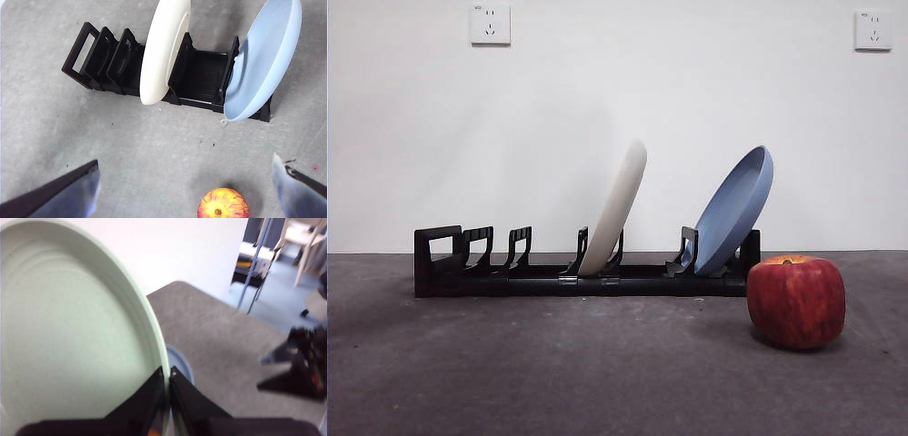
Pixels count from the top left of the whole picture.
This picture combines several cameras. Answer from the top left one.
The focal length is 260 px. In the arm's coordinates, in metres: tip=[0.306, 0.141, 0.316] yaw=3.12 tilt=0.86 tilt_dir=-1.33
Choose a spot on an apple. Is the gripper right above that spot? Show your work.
Apple: pixel (223, 214)
Where the gripper would land: (237, 213)
Error right in the picture ≈ -0.019 m
Error up in the picture ≈ -0.001 m
Picture right, in the arm's axes = (cos(yaw), sin(yaw)) = (cos(3.12), sin(3.12)) = (-1.000, 0.022)
Picture up, in the arm's axes = (-sin(yaw), cos(yaw)) = (-0.022, -1.000)
Move = error right · picture right + error up · picture up = -0.019 · (-1.000, 0.022) + (-0.001) · (-0.022, -1.000) = (0.019, 0.001) m
New position = tip + move = (0.306, 0.141) + (0.019, 0.001) = (0.325, 0.142) m
Distance to move = √(0.019² + 0.001²) = 0.019 m
Lined up (within 0.02 m)? 0.019 < 0.02, so yes
